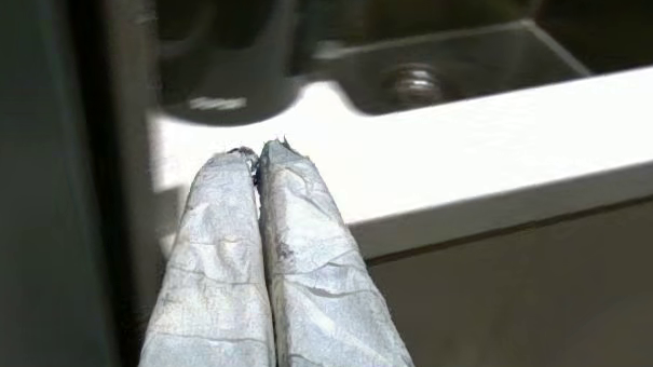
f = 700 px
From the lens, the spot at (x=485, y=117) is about 0.585 m away.
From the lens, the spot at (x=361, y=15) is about 0.998 m away.
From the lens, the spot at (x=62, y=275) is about 0.320 m away.
